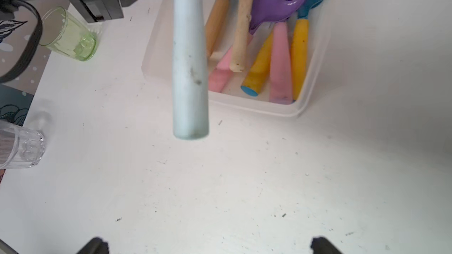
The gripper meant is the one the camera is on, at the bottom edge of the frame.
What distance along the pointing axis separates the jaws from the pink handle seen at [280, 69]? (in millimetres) 215 mm
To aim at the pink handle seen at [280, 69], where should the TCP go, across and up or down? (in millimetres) right by 87 mm, up by 4 mm
